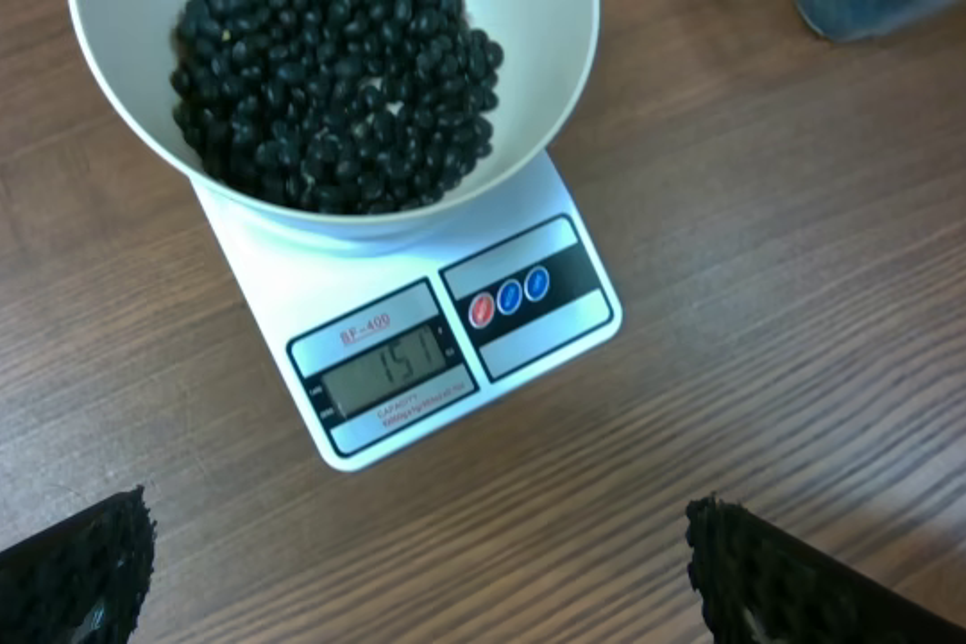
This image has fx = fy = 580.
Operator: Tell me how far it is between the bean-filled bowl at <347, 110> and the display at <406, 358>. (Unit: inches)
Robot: ~4.2 inches
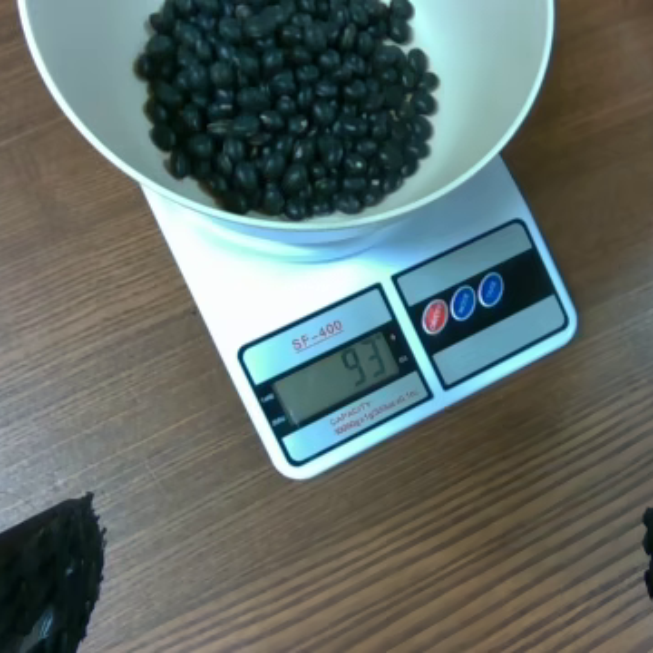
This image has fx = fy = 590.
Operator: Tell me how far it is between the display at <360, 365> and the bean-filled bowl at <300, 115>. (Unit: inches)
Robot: ~4.2 inches
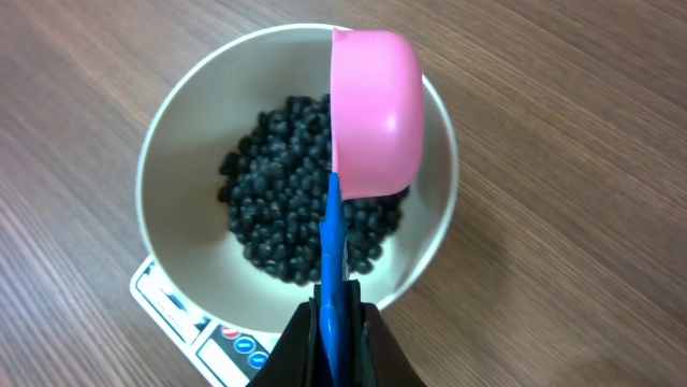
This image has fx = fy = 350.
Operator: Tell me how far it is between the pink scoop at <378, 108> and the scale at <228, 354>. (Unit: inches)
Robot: ~8.1 inches
